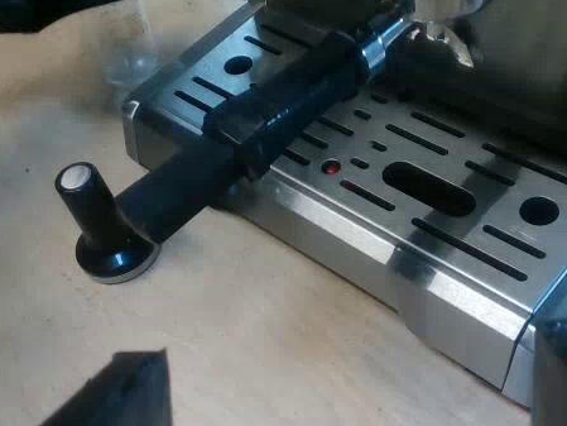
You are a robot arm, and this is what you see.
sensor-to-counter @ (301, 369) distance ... 0.41 meters
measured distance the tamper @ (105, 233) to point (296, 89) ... 0.20 meters
